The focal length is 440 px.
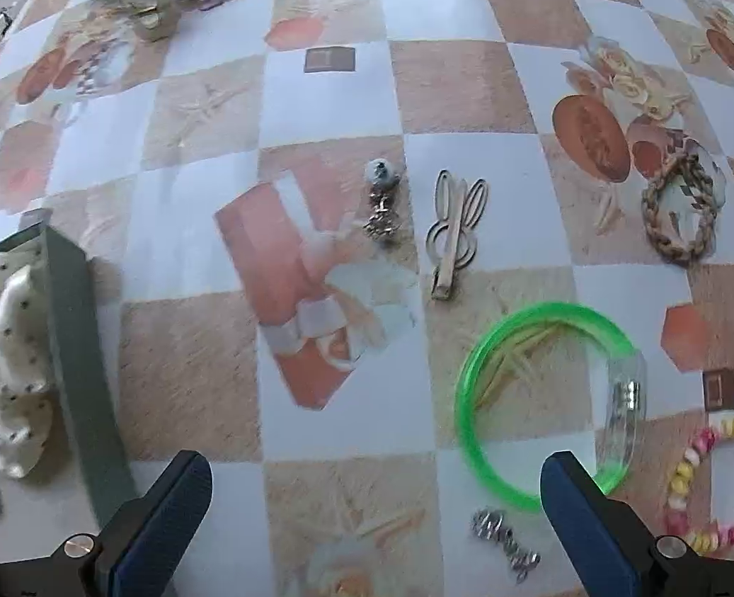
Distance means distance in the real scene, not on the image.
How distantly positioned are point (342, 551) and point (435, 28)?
0.255 m

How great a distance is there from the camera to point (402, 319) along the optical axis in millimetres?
164

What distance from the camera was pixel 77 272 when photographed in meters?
0.161

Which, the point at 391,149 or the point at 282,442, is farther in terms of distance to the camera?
the point at 391,149

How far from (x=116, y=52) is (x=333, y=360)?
0.797ft

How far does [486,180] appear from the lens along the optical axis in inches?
7.01

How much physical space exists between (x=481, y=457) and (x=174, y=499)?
103 mm

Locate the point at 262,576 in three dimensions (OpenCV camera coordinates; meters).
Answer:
(-0.041, 0.105, 0.139)

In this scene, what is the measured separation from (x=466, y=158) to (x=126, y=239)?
0.513 ft

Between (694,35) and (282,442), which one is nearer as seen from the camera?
(282,442)

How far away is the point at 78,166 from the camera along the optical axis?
7.50 inches

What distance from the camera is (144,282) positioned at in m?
0.172

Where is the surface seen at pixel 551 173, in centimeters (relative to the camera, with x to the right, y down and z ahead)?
(8.2, -5.8, 17.9)

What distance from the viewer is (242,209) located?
0.586 feet

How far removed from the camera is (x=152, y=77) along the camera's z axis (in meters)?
0.206

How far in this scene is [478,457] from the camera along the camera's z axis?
0.142 meters

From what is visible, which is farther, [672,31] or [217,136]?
[672,31]
